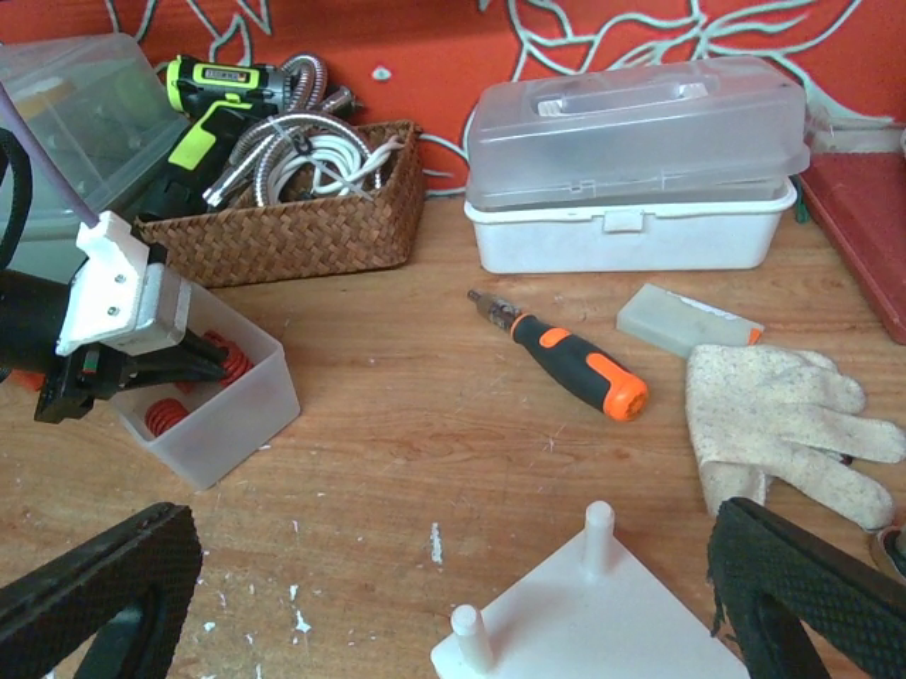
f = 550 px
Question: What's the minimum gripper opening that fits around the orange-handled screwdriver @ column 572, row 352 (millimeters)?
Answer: 33 mm

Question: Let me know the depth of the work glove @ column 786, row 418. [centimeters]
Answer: 34.4 cm

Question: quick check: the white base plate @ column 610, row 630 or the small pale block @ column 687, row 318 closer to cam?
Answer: the white base plate

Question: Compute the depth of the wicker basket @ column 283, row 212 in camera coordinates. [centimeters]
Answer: 50.4 cm

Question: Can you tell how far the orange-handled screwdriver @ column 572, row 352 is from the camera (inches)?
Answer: 15.5 in

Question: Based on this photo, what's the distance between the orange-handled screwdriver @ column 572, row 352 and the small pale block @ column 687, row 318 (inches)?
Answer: 4.1 in

